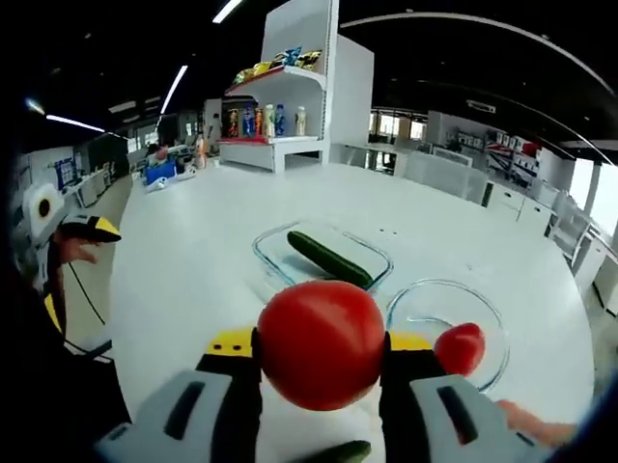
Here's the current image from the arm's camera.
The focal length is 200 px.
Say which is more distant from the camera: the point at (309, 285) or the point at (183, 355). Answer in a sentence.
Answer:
The more distant is the point at (183, 355).
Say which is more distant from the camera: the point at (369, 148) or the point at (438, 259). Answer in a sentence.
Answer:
The more distant is the point at (369, 148).
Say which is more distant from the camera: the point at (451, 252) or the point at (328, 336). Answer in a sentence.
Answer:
The more distant is the point at (451, 252).
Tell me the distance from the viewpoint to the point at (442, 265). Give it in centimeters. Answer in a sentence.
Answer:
That's 35.9 centimetres.
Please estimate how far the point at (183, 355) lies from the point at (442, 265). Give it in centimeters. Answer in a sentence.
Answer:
It's about 46.6 centimetres.
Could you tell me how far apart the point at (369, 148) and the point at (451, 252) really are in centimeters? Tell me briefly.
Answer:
245.6 centimetres or so.
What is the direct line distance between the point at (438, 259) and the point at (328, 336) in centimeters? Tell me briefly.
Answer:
~38.5 centimetres
